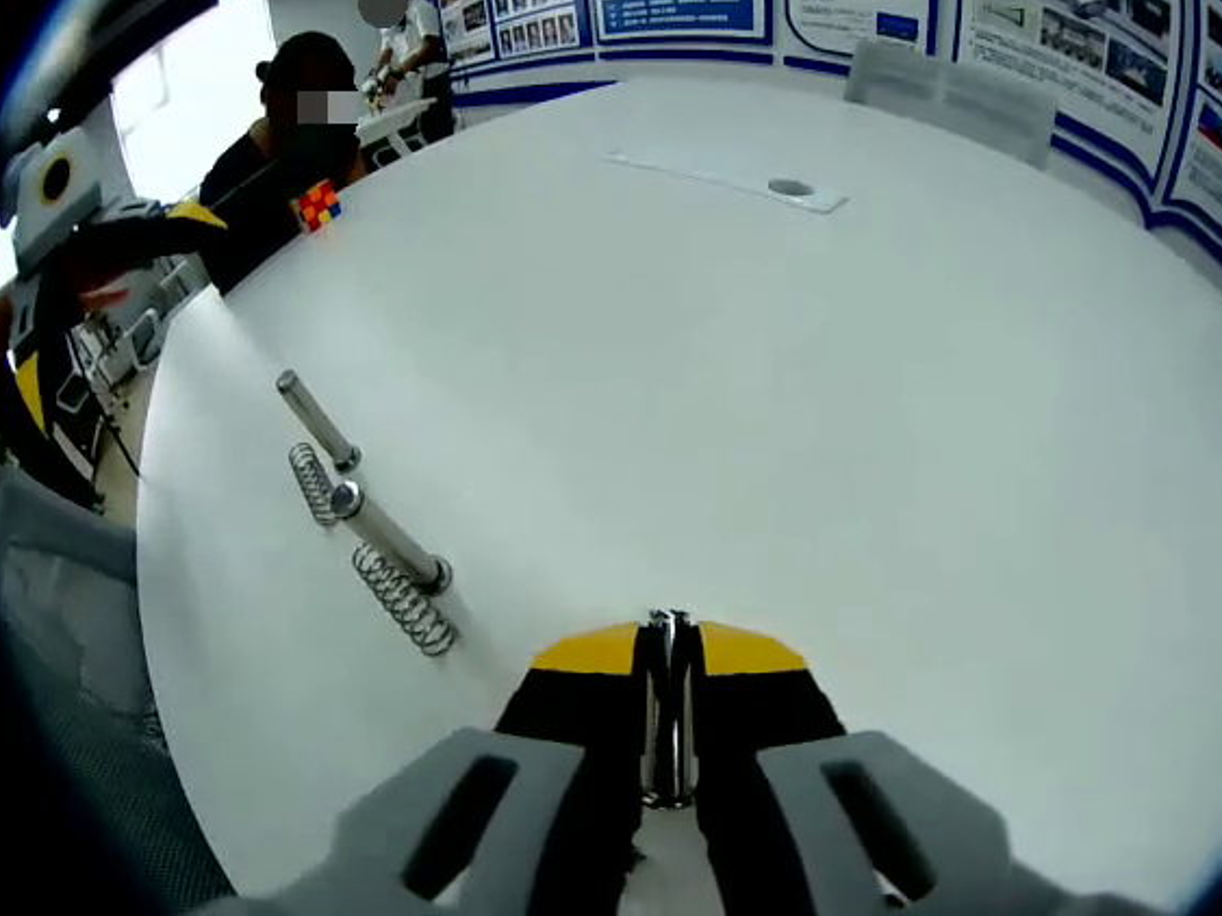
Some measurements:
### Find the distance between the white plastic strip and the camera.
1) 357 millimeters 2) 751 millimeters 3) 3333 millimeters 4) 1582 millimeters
1)

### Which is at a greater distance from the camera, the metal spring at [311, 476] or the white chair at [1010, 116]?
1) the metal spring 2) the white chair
2)

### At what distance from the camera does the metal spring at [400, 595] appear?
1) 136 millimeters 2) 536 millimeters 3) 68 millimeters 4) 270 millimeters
1)

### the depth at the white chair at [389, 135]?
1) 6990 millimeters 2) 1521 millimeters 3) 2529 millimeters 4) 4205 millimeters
2)

